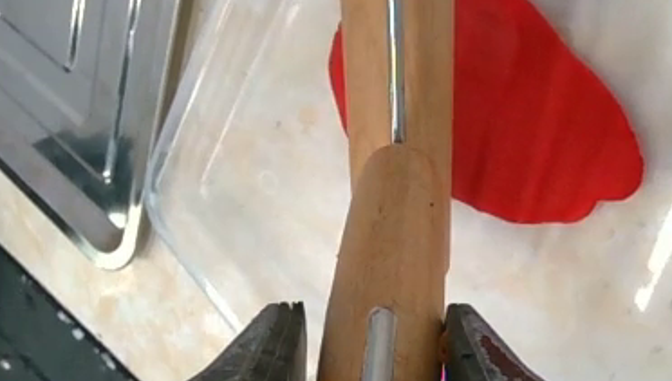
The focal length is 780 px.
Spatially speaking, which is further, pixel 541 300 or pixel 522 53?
pixel 541 300

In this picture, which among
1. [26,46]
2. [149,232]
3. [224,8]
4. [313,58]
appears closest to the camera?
[313,58]

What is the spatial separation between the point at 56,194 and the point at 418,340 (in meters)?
0.37

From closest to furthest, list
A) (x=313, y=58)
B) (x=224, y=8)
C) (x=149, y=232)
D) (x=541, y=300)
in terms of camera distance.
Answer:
(x=541, y=300), (x=313, y=58), (x=224, y=8), (x=149, y=232)

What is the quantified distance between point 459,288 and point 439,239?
5.12 inches

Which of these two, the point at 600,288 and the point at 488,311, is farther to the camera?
the point at 488,311

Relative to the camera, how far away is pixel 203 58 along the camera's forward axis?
0.36 m

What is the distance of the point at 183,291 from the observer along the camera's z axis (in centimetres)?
41.2

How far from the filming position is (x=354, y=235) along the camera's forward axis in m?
0.16

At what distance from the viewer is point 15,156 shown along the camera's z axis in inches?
18.99

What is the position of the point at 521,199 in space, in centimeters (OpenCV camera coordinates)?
(6.1, 0.3, 25.5)

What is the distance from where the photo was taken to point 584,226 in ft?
0.82

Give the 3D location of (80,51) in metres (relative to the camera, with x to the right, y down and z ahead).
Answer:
(-0.133, -0.073, 0.423)

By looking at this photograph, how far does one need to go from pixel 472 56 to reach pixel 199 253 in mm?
192

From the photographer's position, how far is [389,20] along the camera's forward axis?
19.6 cm

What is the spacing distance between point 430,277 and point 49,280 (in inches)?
16.23

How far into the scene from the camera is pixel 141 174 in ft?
1.32

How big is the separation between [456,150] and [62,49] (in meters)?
0.26

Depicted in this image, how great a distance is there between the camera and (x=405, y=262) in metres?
0.15

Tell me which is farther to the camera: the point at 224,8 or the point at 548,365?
the point at 224,8

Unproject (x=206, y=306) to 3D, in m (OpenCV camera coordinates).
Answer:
(-0.065, 0.059, 0.401)

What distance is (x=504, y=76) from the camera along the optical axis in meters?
0.25
